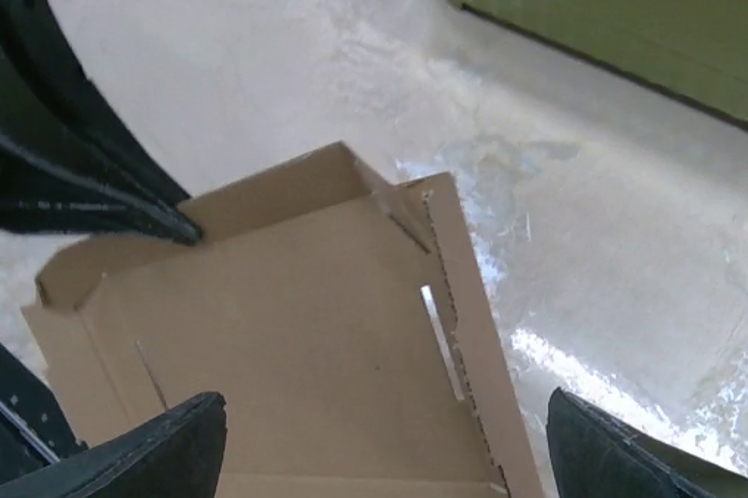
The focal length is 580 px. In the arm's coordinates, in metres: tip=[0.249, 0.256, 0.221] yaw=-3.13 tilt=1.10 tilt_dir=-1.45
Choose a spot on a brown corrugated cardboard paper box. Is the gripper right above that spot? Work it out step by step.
Brown corrugated cardboard paper box: at (379, 473)
Where the gripper would land: (436, 423)
Error right in the image ≈ -0.032 m
Error up in the image ≈ -0.022 m
Image right, in the arm's axes = (cos(yaw), sin(yaw)) = (cos(-3.13), sin(-3.13)) = (-1.000, -0.012)
Image up, in the arm's axes = (-sin(yaw), cos(yaw)) = (0.012, -1.000)
Move = error right × image right + error up × image up = -0.032 × (-1.000, -0.012) + (-0.022) × (0.012, -1.000) = (0.032, 0.022) m
Target = tip + move = (0.249, 0.256) + (0.032, 0.022) = (0.281, 0.278) m
Distance to move = √(0.032² + 0.022²) = 0.039 m
Lined up (within 0.02 m)? 0.039 ≥ 0.02, so no
